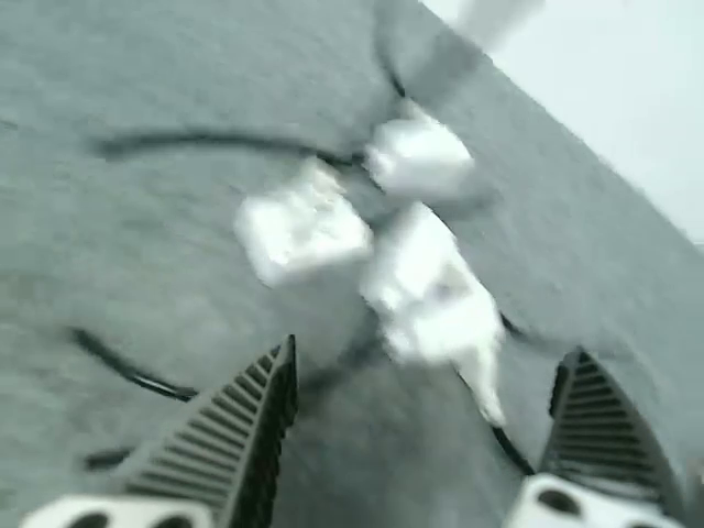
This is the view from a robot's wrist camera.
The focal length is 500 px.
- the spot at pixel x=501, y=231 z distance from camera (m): 0.308
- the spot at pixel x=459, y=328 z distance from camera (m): 0.215
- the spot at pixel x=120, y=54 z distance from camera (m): 0.223
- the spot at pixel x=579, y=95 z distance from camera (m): 0.395
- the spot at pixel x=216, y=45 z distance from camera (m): 0.254
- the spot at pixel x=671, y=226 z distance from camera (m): 0.433
